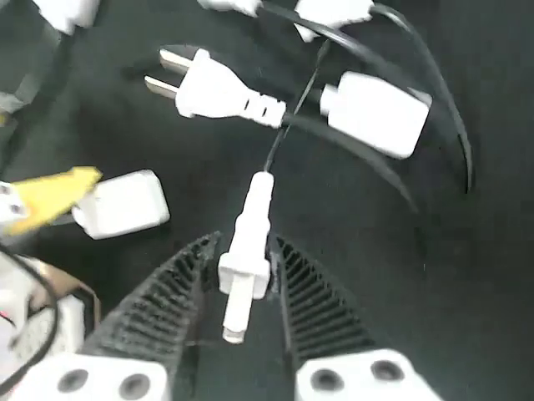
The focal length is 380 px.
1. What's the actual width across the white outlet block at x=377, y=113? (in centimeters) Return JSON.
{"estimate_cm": 3.3}
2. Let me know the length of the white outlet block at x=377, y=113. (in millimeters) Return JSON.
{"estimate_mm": 59}
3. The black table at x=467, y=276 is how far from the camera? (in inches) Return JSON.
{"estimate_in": 9.0}
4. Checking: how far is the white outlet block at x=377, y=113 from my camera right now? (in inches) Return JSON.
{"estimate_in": 8.0}
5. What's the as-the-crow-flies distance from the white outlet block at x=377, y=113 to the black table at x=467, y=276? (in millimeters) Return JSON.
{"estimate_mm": 115}
